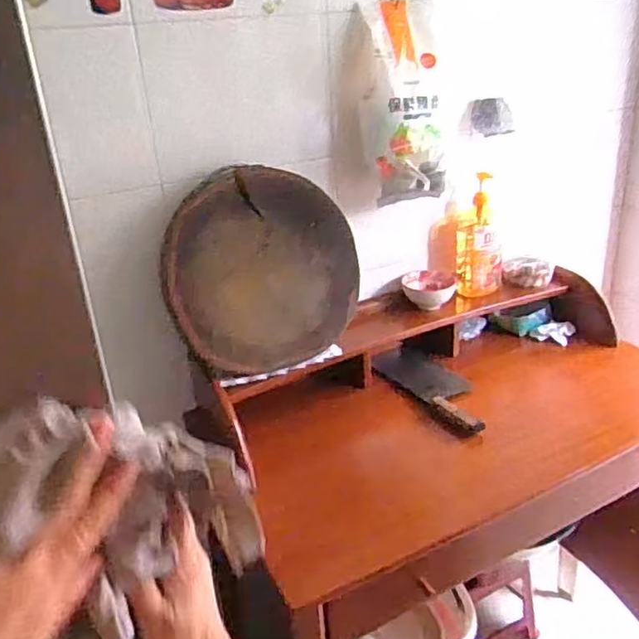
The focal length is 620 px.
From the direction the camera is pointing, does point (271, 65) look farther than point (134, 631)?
Yes

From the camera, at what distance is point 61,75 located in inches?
35.16

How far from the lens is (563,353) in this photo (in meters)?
1.310

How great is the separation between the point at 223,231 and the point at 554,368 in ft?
2.485

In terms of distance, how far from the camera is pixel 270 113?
1.080 metres

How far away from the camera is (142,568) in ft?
1.264

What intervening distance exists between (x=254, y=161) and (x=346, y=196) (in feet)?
0.629

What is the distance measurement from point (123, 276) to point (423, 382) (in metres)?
0.600

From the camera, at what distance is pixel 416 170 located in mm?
1113

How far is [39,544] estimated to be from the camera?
33.3 cm

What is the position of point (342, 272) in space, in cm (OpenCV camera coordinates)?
(4.2, -8.7, 111.4)

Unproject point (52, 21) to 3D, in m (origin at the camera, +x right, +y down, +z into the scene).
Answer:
(-0.379, -0.425, 0.866)

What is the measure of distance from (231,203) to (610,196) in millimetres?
1071

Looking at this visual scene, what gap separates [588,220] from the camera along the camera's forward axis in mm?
1673

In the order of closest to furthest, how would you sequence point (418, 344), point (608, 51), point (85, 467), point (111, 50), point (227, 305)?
1. point (85, 467)
2. point (111, 50)
3. point (227, 305)
4. point (418, 344)
5. point (608, 51)

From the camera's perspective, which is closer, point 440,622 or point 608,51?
point 440,622

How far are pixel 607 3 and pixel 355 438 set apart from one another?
1.219m

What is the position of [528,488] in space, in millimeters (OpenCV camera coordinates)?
(342, 274, 1022)

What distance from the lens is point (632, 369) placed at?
1.232 metres

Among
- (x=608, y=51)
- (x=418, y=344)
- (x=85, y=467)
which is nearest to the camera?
(x=85, y=467)

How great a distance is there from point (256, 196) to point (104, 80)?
28.7cm

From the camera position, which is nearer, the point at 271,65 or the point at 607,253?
the point at 271,65

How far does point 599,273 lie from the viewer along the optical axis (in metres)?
1.663
